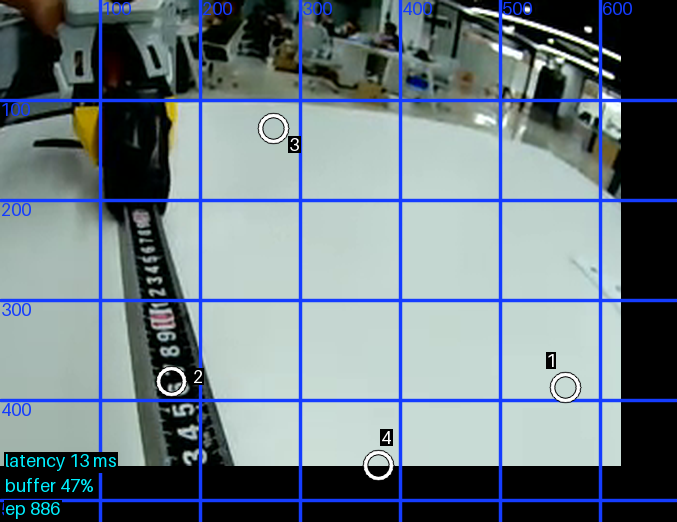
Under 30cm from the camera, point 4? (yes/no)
yes
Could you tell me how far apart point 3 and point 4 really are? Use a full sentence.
In the real scene, point 3 and point 4 are separated by 42.3cm, point to point.
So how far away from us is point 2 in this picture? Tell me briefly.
The camera depth at point 2 is 14.1cm.
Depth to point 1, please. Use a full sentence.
Seen from the camera, point 1 lies at a depth of 20.2cm.
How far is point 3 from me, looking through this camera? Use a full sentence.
Seen from the camera, point 3 lies at a depth of 49.7cm.
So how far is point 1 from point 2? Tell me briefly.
The 3D distance between point 1 and point 2 comes to 22.3cm.
